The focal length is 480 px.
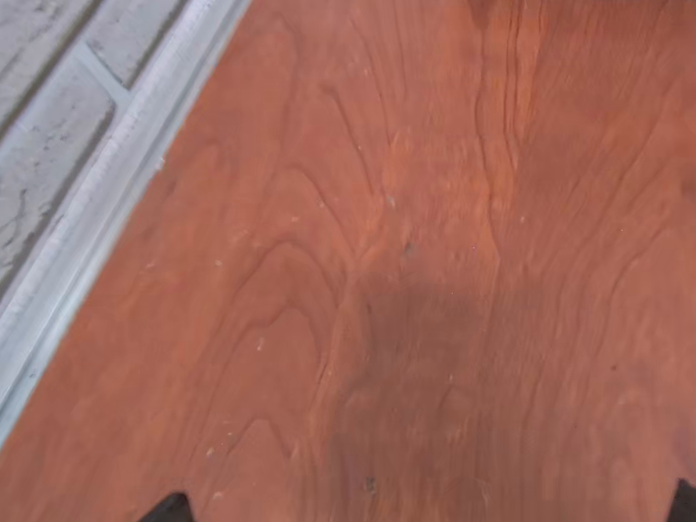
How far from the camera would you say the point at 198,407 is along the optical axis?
0.741 feet

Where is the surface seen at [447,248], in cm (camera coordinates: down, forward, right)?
(-0.5, 21.9, 4.7)

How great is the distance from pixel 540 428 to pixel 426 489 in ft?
0.158

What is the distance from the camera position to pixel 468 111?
0.246 meters

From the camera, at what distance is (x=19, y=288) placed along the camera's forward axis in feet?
1.046

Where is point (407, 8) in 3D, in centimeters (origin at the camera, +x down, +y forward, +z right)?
(-14.8, 28.9, 3.8)

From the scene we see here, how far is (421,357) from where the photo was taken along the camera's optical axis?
0.668 feet

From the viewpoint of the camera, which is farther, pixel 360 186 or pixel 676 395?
pixel 360 186

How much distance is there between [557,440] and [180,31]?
0.357 m

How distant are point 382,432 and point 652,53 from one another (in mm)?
225

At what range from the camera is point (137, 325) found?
25.4 cm

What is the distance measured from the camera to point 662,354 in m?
0.174

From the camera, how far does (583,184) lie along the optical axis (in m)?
0.211

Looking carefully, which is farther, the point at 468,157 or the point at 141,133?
the point at 141,133

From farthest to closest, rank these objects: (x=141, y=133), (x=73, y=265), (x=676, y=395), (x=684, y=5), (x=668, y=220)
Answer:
(x=141, y=133) → (x=73, y=265) → (x=684, y=5) → (x=668, y=220) → (x=676, y=395)

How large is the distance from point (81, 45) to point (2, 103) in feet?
0.183

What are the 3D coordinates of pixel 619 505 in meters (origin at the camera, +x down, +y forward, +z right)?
(0.082, 0.162, 0.097)

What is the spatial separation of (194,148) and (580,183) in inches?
8.36

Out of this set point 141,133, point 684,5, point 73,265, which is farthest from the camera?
point 141,133

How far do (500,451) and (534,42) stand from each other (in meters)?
0.202

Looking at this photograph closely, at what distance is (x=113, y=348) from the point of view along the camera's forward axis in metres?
0.252

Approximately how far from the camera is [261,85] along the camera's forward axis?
0.973 ft
